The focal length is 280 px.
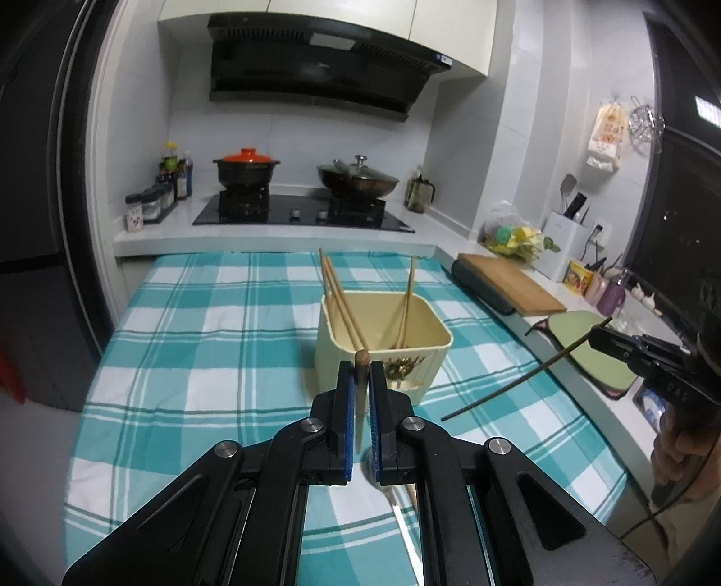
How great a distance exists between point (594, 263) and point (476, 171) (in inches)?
23.14

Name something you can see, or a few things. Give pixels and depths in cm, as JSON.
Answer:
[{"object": "cream bin", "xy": [383, 342], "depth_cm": 46.0}]

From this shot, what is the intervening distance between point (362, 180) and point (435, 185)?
0.514 meters

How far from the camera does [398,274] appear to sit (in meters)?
0.773

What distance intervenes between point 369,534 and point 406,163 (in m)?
1.436

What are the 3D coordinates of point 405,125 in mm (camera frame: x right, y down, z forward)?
(234, -851, 1169)

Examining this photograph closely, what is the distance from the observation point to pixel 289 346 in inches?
17.86

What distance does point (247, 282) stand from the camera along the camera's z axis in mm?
598

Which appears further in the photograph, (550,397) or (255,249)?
(255,249)

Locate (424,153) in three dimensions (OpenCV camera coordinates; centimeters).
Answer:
(34.3, -75.2, 127.4)

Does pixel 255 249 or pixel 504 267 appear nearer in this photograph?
pixel 255 249

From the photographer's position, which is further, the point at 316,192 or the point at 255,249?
the point at 316,192

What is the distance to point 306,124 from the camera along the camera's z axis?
1.047m

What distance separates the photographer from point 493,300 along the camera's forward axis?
2.141ft

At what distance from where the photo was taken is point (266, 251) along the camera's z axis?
0.733m

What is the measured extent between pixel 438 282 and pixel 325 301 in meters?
0.490

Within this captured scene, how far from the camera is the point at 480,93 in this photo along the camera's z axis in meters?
0.842

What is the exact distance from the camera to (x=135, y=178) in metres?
0.629
